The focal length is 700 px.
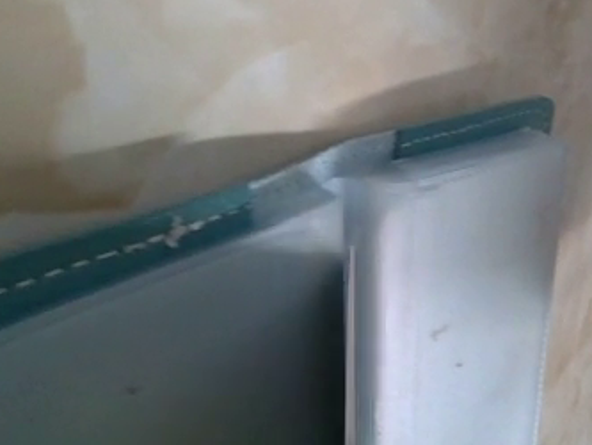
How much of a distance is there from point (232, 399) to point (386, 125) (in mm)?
57

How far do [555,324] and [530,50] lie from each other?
9.8cm

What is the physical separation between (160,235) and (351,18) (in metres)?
0.05

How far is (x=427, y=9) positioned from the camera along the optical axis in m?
0.13

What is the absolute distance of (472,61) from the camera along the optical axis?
0.15 metres

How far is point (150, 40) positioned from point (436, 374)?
0.08 m

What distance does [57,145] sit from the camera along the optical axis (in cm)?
7.9

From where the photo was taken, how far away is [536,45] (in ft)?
0.56

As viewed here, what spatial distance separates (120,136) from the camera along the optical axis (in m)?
0.09

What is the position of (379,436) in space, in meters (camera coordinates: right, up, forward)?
(0.014, -0.037, 0.117)

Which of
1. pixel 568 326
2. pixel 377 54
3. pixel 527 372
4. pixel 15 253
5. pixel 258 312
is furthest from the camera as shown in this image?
pixel 568 326

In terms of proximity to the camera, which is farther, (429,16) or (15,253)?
(429,16)

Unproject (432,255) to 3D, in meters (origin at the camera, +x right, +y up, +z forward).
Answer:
(0.023, -0.006, 0.117)

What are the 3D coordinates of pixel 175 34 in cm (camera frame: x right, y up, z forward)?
(-1.5, 2.3, 8.8)

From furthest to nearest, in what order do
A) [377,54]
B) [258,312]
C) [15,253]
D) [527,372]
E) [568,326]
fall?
[568,326] > [527,372] > [377,54] > [258,312] > [15,253]

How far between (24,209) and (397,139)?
0.07 metres

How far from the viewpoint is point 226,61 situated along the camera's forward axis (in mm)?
95

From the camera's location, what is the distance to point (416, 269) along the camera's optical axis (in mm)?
114

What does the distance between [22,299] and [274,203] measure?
39 millimetres

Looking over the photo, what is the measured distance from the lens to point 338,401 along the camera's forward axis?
0.12 metres

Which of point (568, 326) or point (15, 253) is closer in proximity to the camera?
point (15, 253)

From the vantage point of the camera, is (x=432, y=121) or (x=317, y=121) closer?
(x=317, y=121)

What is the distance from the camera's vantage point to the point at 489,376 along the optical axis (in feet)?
0.46
